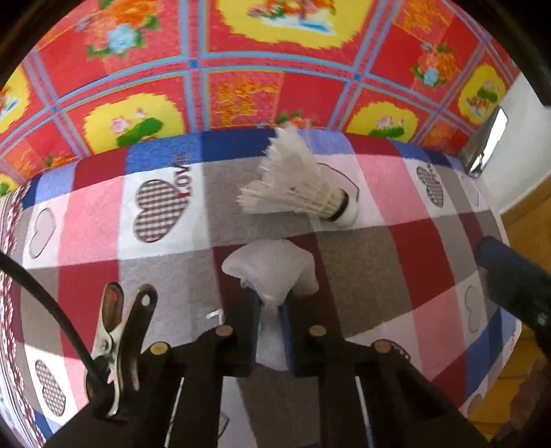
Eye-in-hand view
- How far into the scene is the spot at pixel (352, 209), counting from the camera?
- 14.1 centimeters
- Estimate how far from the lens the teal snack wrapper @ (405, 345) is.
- I can't see the teal snack wrapper here.
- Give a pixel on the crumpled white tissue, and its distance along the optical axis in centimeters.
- (272, 267), 11.1 centimeters
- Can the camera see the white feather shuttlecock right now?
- Yes
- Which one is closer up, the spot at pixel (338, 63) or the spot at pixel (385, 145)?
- The spot at pixel (338, 63)
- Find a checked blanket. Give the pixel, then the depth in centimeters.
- (362, 262), 15.0 centimeters
